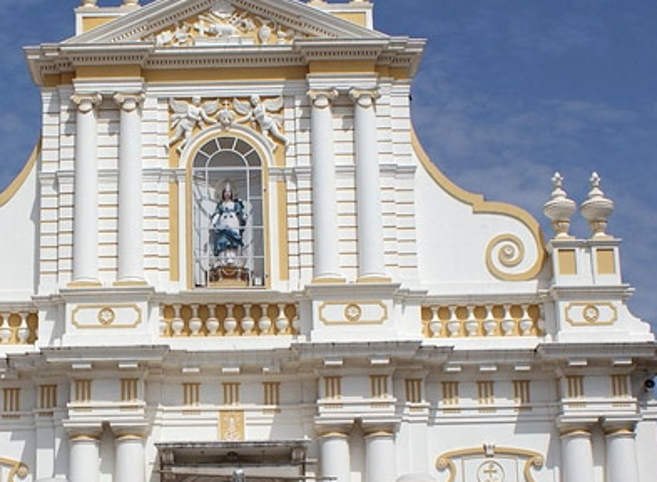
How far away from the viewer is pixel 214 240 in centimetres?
2664

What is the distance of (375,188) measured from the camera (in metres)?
26.3

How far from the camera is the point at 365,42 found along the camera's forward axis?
2679cm

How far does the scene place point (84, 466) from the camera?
2430 cm

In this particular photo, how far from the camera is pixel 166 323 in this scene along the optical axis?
25520 mm

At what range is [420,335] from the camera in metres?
25.6

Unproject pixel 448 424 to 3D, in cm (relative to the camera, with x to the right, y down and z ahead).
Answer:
(220, 335, 2565)

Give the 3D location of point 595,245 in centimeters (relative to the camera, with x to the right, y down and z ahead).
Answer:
(494, 9, 2633)

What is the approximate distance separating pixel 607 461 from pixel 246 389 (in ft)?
21.7

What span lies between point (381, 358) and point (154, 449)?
4.39 metres

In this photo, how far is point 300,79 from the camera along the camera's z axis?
27164 mm

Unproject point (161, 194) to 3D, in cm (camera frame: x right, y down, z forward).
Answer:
(-316, -87, 2642)

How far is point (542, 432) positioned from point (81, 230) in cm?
925

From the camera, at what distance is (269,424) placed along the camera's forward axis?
2525 centimetres

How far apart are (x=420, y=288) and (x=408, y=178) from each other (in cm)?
224

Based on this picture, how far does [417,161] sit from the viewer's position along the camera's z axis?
2713cm

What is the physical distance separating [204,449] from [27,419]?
357cm

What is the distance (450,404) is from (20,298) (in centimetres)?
818
